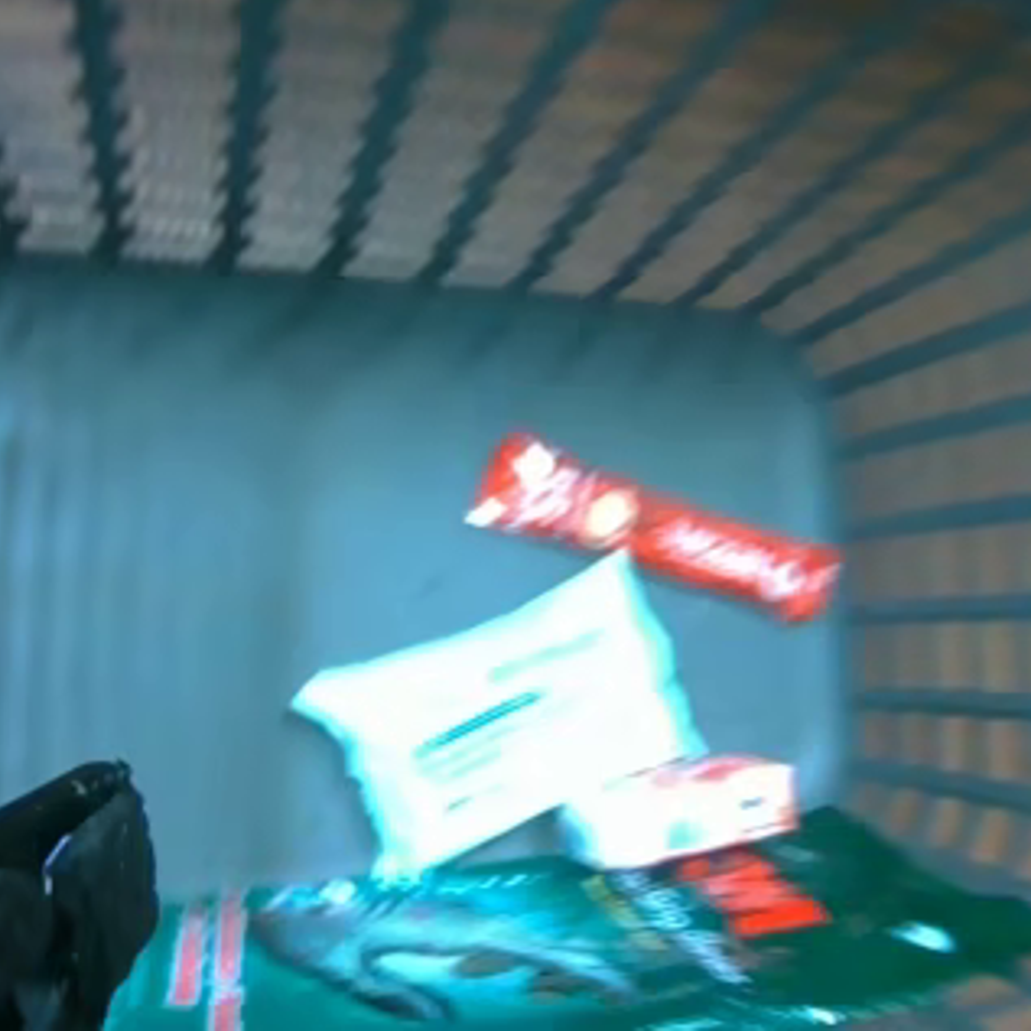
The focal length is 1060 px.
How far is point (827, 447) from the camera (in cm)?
46.0
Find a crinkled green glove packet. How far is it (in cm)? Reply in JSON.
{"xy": [791, 931], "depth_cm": 31.2}
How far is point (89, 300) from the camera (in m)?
0.359
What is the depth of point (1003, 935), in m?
0.316
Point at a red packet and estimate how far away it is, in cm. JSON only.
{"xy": [551, 499], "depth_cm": 40.8}
